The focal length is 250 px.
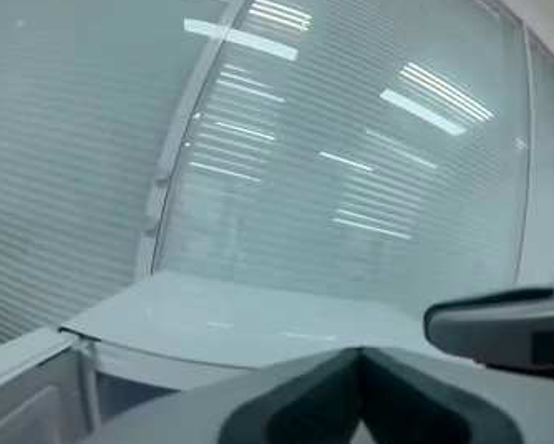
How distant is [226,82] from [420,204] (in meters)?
0.58

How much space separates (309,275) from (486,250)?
1.981ft

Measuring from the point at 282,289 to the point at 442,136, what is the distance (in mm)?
627

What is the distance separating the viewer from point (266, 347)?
0.25 metres

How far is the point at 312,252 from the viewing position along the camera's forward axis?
568 millimetres

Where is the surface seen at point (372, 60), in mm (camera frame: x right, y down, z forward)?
(243, -460, 594)

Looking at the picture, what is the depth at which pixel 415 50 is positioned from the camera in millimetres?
611

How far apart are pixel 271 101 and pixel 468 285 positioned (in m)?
0.78

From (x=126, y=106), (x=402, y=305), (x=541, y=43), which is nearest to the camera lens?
(x=126, y=106)

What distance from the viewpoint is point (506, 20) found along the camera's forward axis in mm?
679

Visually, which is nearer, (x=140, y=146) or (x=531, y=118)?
(x=140, y=146)

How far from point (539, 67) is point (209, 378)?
5.630 ft

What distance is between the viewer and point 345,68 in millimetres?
585

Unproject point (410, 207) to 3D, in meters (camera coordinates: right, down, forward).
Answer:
(0.350, -0.040, 0.596)

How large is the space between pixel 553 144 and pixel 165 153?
152.1 centimetres

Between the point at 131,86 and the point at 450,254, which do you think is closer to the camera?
the point at 131,86

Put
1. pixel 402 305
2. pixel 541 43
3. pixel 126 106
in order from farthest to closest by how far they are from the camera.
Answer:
1. pixel 541 43
2. pixel 402 305
3. pixel 126 106

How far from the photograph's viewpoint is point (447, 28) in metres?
0.63

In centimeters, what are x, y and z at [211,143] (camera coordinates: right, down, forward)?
(-14.6, -17.0, 54.8)

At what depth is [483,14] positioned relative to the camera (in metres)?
0.66

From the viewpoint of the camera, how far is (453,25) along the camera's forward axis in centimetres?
63.4

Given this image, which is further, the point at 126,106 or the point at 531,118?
the point at 531,118

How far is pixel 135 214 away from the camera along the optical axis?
20.43 inches
